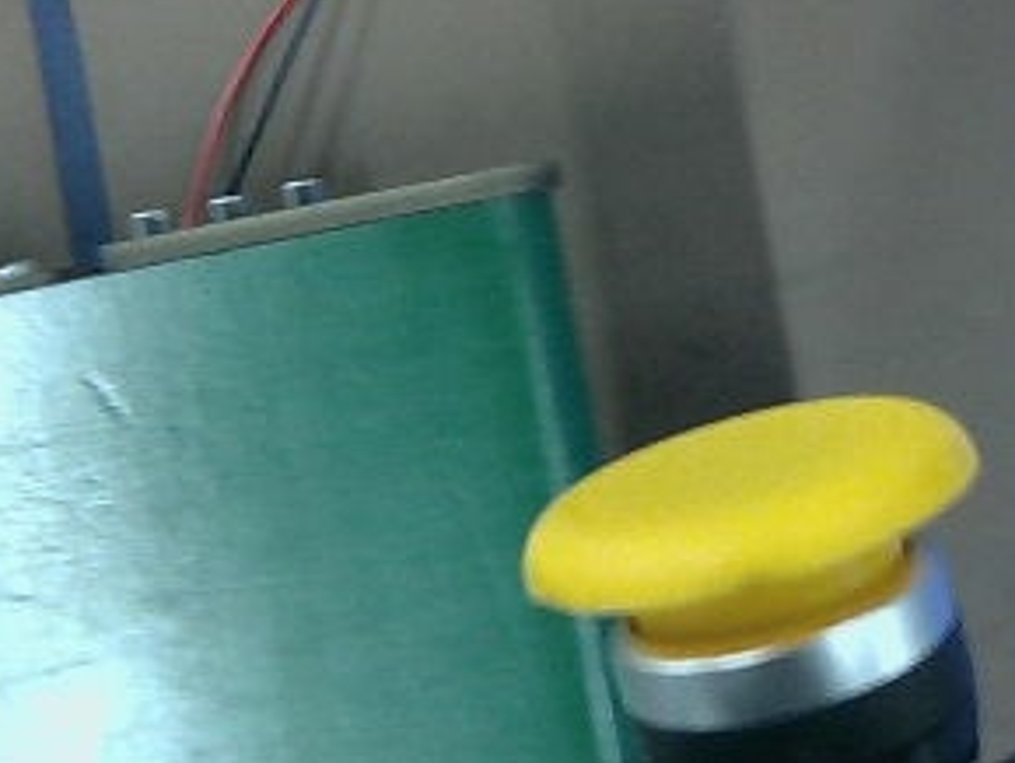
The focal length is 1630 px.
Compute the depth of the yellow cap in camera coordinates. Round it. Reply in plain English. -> Somewhere near 14 centimetres.
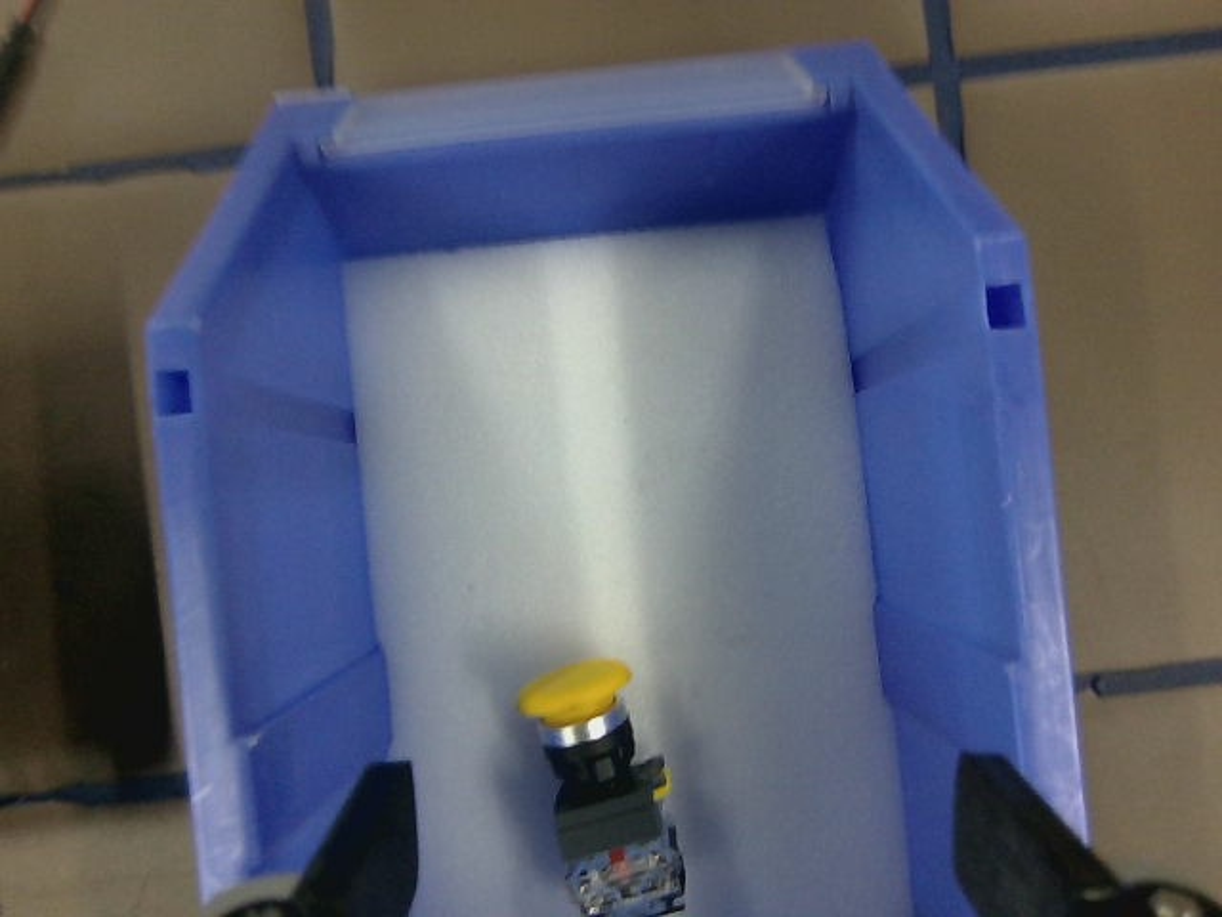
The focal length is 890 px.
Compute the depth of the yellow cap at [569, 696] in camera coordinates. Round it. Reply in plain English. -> Somewhere near 28 centimetres.
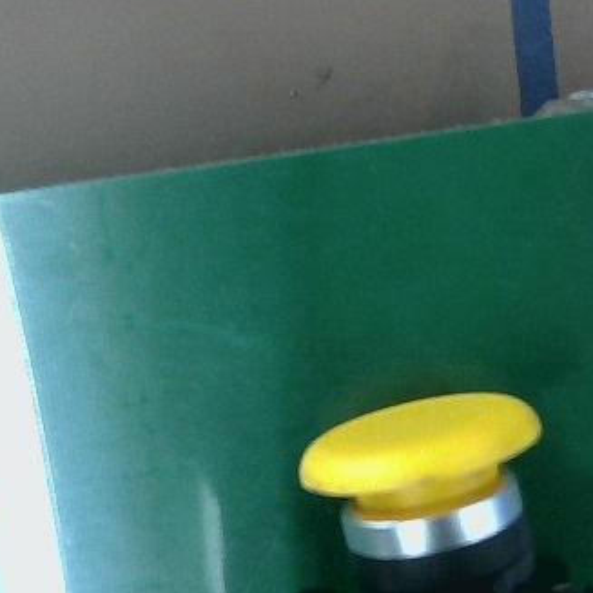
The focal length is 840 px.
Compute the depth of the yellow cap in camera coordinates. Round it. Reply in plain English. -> Somewhere near 13 centimetres.
